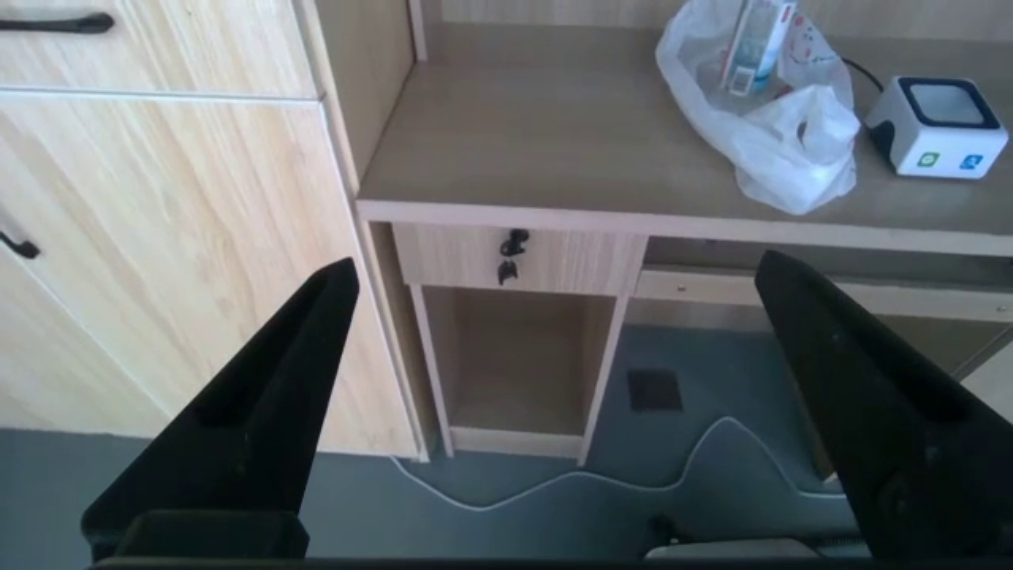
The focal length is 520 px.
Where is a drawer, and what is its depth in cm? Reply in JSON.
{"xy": [572, 262], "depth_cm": 61.8}
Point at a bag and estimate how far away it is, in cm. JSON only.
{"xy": [782, 136], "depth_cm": 51.0}
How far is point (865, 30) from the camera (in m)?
0.821
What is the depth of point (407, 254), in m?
0.625
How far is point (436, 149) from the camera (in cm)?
61.3
